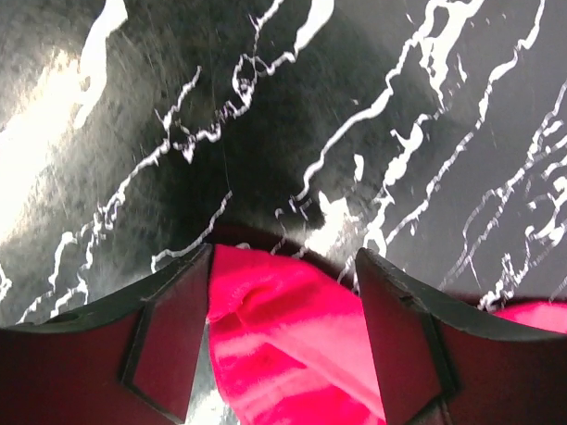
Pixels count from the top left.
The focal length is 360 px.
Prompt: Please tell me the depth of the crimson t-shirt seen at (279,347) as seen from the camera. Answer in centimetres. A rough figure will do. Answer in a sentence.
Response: The distance from the camera to the crimson t-shirt seen at (279,347) is 16 cm.

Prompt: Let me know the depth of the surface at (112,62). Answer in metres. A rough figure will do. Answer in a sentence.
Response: Looking through the camera, the surface at (112,62) is about 0.12 m away.

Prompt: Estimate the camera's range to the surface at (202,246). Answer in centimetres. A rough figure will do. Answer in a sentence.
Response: In camera coordinates, the surface at (202,246) has a depth of 14 cm.

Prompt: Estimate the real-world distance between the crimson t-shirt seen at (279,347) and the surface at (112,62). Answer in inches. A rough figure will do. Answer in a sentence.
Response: The crimson t-shirt seen at (279,347) and the surface at (112,62) are 5 in apart.

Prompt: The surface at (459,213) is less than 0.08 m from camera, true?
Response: no

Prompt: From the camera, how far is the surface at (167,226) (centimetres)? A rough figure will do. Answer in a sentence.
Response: The surface at (167,226) has a depth from the camera of 15 cm.

